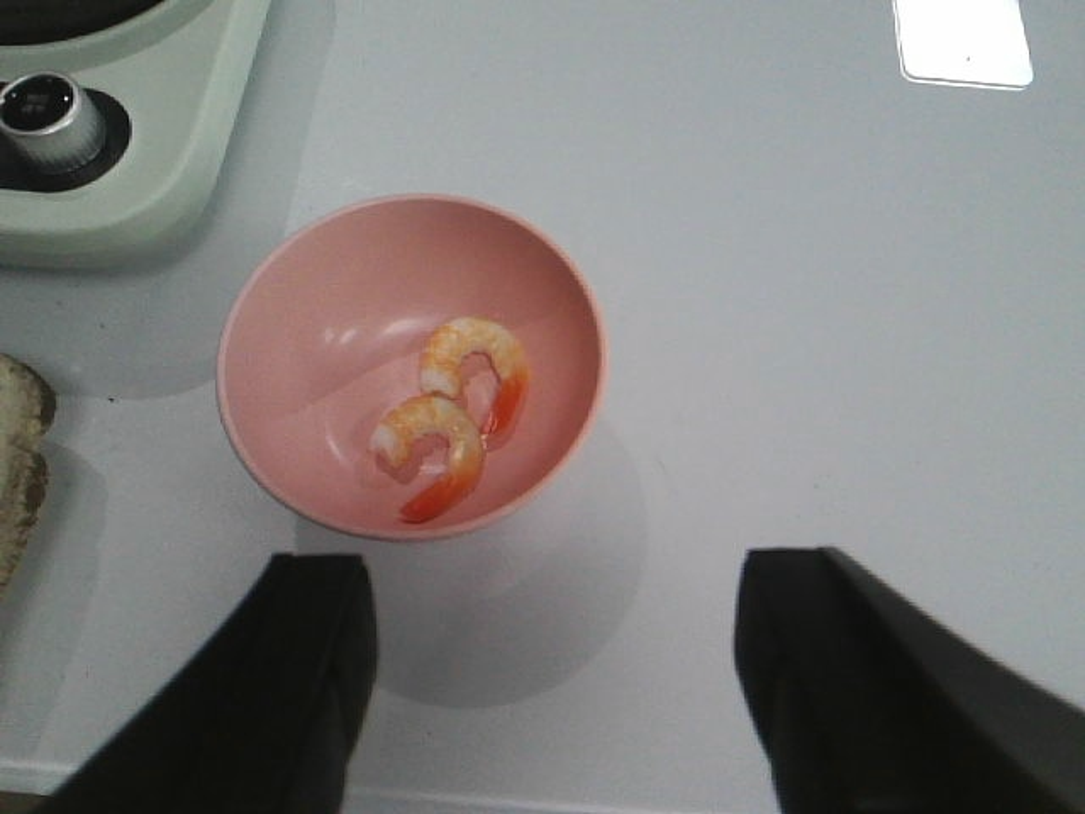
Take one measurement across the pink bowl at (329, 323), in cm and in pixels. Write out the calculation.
Actual span ~ 13.3 cm
Edge pixels: (217, 367), (604, 367)
Span in pixels = 604 - 217 = 387 px
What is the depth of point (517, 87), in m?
0.42
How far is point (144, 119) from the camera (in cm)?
33.0
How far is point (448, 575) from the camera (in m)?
0.32
